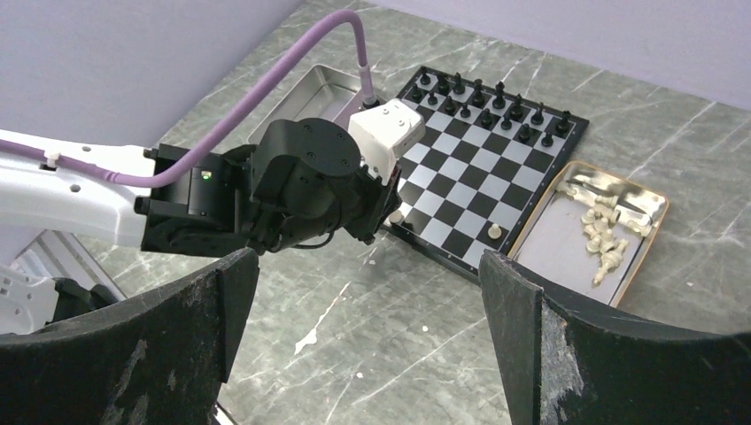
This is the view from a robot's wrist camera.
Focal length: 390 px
> So is the board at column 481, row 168 left of the fingers, or right of them?
1. right
2. left
1
> So is the metal tray at column 548, row 250 left of the fingers, or right of them?
1. right
2. left
1
> how far in front of the tool tip is the board, along the approach
1. 56.6 cm
2. 190.7 cm
3. 103.8 cm
4. 30.8 cm
4
